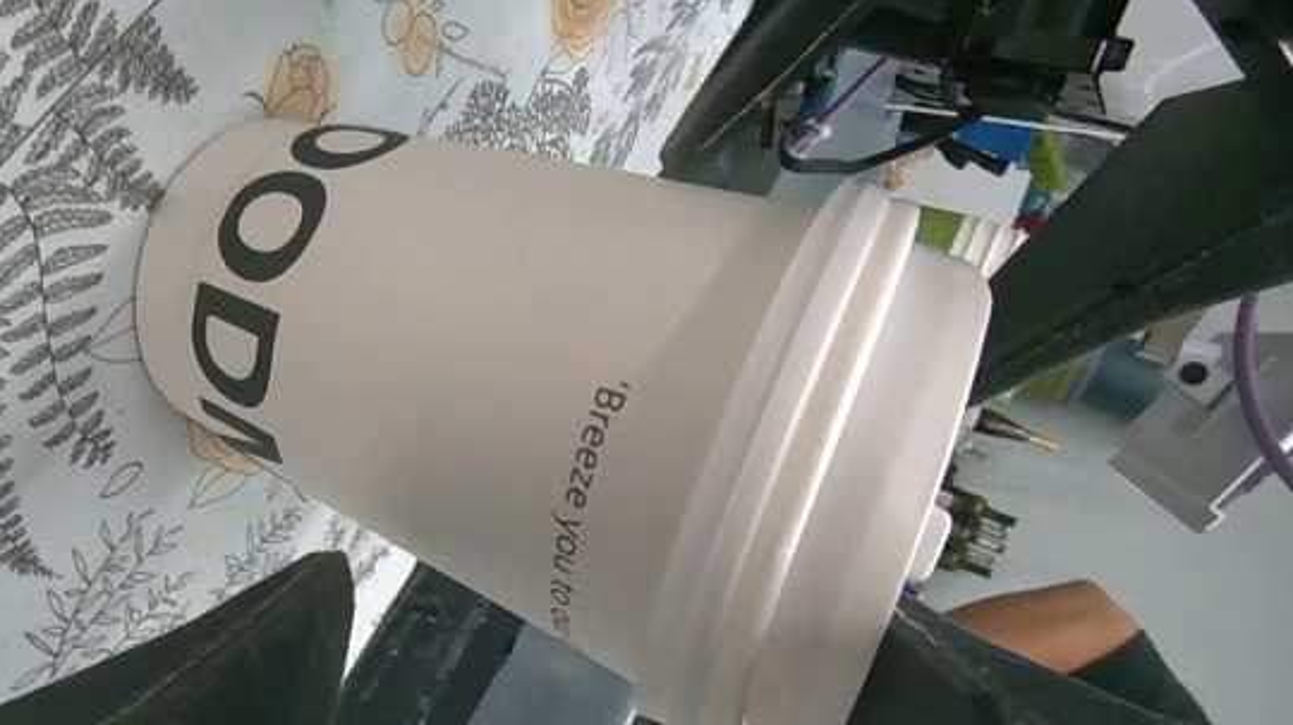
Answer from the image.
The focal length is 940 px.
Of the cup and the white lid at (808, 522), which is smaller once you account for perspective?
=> the white lid
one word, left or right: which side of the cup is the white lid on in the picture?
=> right
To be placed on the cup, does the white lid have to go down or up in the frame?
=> up
